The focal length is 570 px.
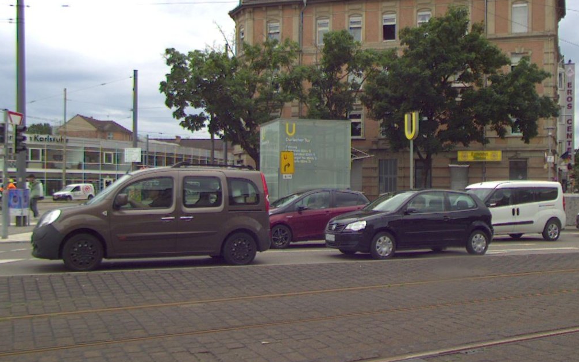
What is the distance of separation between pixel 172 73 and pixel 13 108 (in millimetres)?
21023

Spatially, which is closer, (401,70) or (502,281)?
(502,281)

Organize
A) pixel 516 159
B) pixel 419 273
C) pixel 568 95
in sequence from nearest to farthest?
pixel 419 273, pixel 516 159, pixel 568 95

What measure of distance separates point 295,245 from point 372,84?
21.9 m

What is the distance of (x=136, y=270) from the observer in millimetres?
8614

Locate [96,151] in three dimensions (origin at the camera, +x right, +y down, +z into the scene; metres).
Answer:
(-25.62, -3.77, 76.08)

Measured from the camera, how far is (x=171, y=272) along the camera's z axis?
27.7 feet

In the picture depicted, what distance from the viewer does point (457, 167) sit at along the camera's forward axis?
41238 millimetres

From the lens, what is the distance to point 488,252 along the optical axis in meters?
11.5

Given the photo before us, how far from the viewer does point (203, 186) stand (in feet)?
37.3

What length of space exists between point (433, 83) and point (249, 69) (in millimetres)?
12287

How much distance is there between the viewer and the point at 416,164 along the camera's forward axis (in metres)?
42.1

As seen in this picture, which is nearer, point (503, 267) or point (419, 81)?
point (503, 267)

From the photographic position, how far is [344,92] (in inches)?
1528

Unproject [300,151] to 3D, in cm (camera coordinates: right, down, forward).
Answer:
(48, -121, 2423)

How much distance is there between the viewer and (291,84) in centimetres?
3484

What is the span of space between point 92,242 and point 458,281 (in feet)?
19.2

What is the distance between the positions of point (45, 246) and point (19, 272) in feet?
2.95

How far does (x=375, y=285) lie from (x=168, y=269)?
126 inches

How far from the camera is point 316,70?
3655 cm

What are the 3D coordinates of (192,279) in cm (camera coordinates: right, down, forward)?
(-137, 134, 805)

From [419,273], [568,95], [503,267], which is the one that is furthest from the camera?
[568,95]

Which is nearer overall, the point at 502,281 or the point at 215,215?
the point at 502,281
